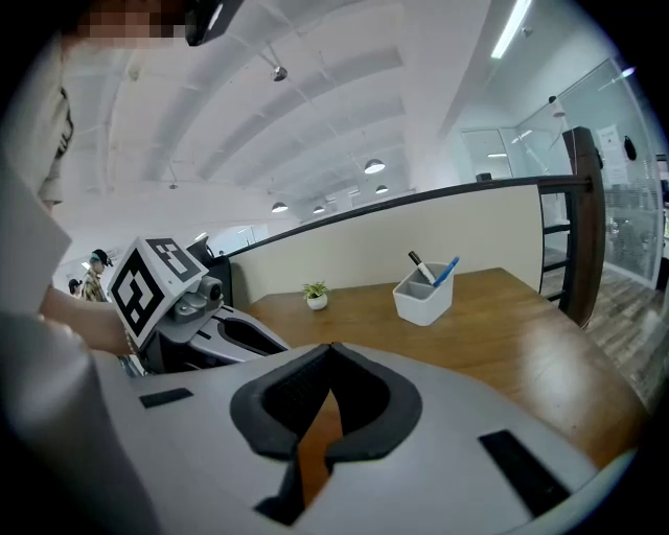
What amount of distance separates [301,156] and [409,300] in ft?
16.138

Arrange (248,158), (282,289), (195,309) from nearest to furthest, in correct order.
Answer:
(195,309) → (282,289) → (248,158)

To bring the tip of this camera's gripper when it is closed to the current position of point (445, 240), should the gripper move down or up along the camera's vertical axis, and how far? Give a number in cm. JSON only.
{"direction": "up", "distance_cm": 13.1}

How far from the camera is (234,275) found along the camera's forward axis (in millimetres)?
903

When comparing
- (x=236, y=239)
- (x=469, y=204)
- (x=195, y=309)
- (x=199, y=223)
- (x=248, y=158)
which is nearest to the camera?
(x=195, y=309)

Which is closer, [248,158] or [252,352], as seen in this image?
[252,352]

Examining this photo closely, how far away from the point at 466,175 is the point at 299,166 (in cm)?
434.9

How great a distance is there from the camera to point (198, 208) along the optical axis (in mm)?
3641

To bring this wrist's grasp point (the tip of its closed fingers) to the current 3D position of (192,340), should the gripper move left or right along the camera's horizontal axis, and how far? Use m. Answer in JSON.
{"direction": "left", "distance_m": 0.104}

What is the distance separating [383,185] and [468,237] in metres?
5.767

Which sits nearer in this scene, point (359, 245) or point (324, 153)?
point (359, 245)

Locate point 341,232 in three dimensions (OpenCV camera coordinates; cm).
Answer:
(3.2, -12.1, 59.1)

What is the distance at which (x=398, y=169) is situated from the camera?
4876 mm

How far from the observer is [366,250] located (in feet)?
1.852

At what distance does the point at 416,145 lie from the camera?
3098 millimetres

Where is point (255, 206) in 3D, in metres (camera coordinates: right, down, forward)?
(-2.708, -2.033, 5.022)

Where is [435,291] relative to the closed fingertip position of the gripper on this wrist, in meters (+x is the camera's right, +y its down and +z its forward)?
(0.201, -0.002, 0.160)

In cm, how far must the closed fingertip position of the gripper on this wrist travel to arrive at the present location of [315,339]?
26.6

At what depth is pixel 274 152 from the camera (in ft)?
11.498

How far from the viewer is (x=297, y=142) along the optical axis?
339.2 cm

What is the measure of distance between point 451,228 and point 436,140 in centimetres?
325.8

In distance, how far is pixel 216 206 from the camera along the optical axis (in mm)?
4057

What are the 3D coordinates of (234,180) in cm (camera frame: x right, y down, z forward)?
(-301.3, -258.4, 404.5)

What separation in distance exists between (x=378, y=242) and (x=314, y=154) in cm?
464.6

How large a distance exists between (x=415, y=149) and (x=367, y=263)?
4.464 meters

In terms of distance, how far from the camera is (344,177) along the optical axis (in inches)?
208.58

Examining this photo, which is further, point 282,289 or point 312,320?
point 282,289
